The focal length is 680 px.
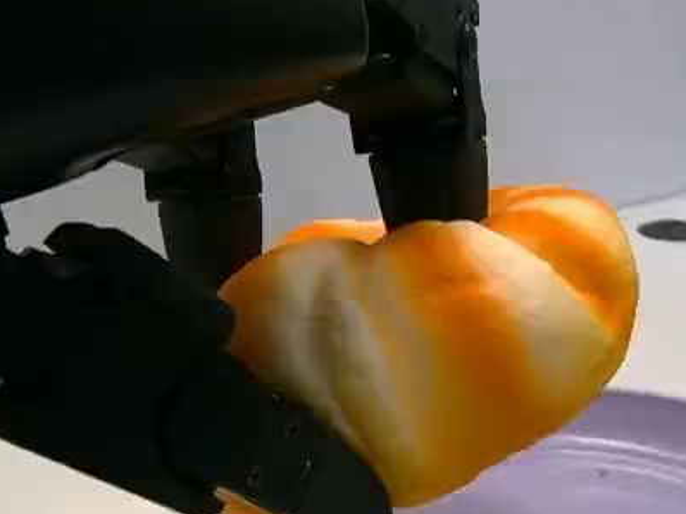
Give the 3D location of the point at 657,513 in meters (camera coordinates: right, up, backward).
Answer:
(0.109, -0.089, -0.230)

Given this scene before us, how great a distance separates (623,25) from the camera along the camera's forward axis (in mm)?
537

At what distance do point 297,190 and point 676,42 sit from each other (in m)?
0.354

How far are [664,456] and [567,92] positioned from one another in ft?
1.178

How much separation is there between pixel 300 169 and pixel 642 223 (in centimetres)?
28.1

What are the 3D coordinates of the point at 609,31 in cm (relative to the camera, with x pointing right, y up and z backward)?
(21.5, 18.3, -53.4)

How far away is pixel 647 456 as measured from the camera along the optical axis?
255mm

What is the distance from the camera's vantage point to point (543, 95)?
1.741ft

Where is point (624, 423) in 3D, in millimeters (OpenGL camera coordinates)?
(112, -66, -264)

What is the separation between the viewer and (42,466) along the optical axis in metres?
0.308

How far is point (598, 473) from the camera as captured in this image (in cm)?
25.3

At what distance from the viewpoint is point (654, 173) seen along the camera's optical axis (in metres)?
0.596

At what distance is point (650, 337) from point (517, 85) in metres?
0.242

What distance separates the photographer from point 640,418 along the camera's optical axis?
0.262 metres

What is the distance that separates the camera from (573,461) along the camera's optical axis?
0.856ft

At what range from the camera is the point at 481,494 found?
0.824 feet
